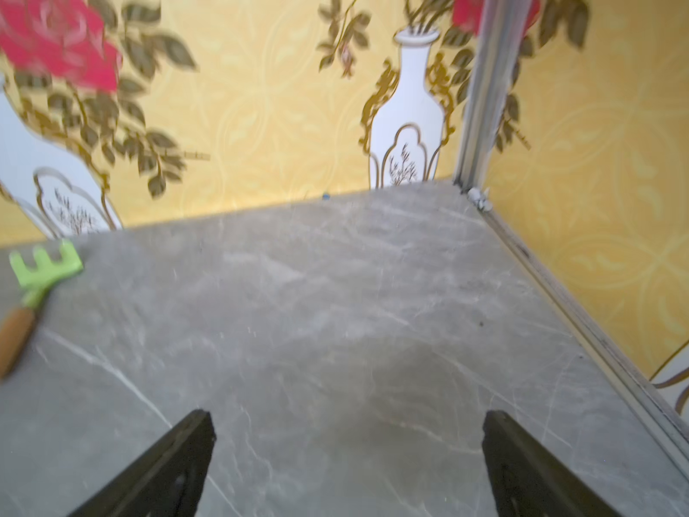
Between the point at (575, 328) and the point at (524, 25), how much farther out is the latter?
8.2 centimeters
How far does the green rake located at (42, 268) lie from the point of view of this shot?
38.0 centimeters
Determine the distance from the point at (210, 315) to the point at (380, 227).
24.8 centimeters
